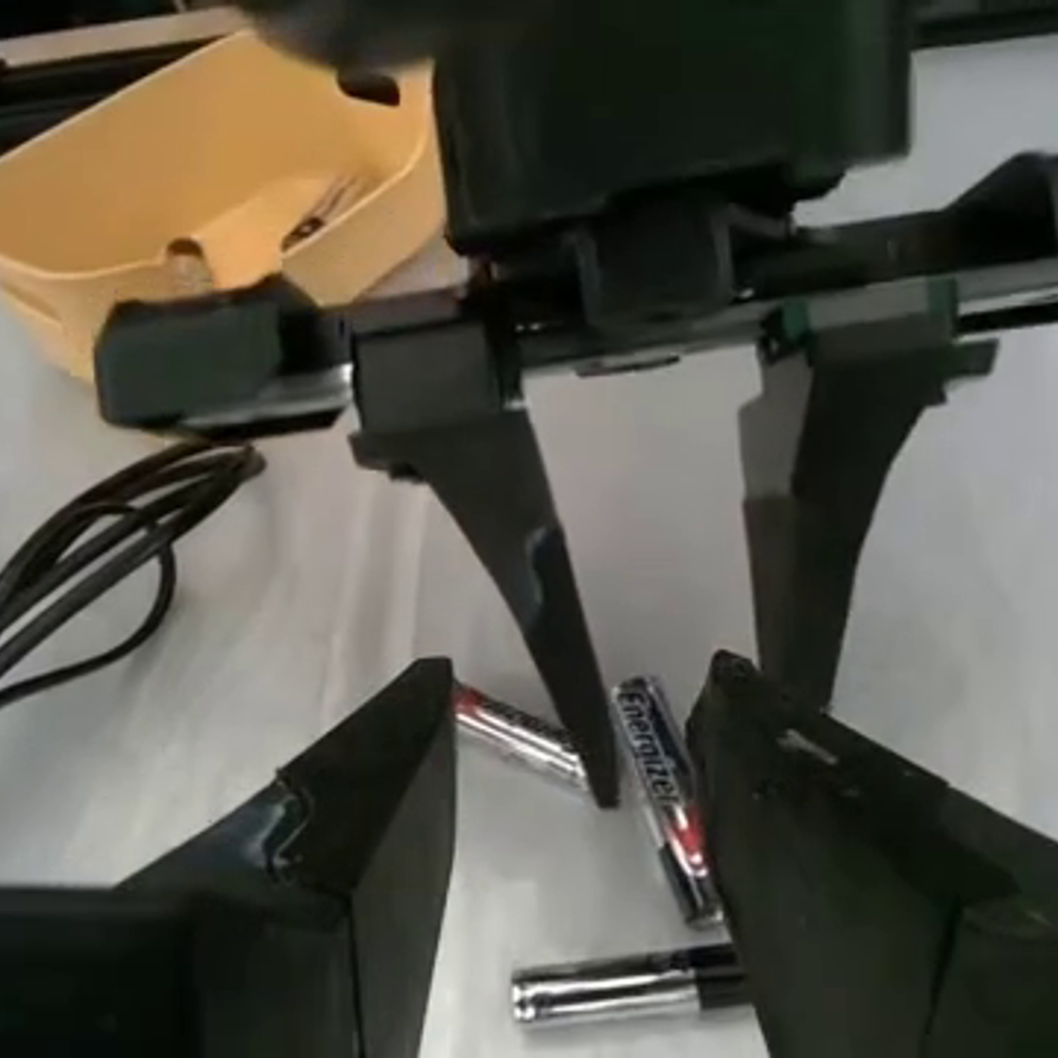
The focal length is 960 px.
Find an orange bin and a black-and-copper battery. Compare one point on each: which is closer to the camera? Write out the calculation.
Orange bin: pixel (201, 160), depth ≈ 36.0 cm
Black-and-copper battery: pixel (639, 703), depth ≈ 20.3 cm
Depths: 20.3 < 36.0
Closer to the camera: black-and-copper battery
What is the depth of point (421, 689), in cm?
9.5
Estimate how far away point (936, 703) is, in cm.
19.7
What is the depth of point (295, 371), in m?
0.16
